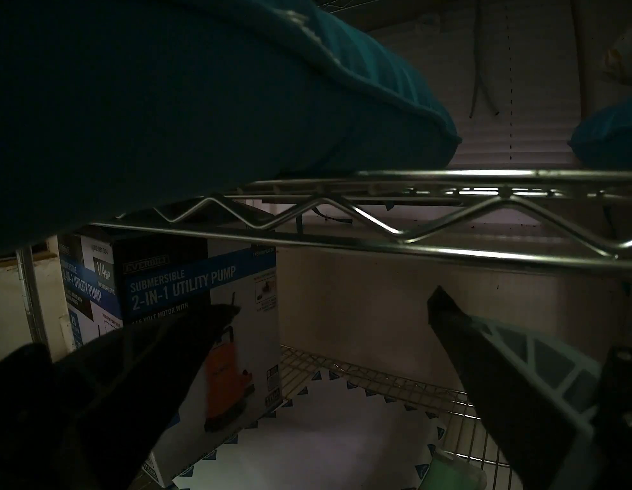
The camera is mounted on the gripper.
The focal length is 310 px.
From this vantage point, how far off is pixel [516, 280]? About 51.5 cm.
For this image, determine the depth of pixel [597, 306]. About 44.5 cm.
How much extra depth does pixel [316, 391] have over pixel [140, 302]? About 18.1 cm.
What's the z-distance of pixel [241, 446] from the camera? About 38.6 cm.
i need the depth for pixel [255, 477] About 34.3 cm.
